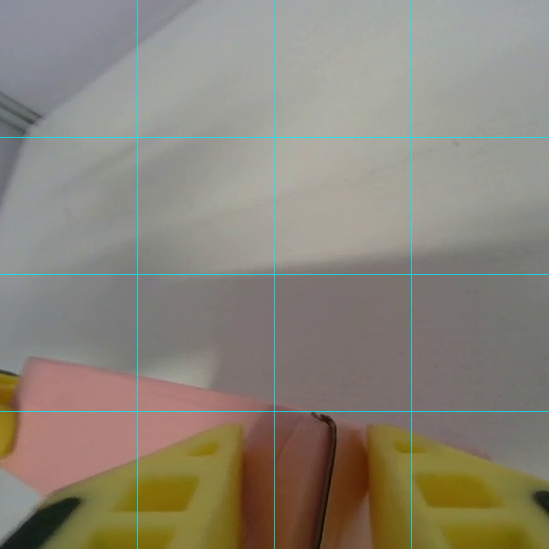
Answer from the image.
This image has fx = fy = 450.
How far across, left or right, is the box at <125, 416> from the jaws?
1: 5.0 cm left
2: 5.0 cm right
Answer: 1
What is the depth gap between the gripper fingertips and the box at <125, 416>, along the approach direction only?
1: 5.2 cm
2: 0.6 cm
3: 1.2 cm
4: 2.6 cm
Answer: 4
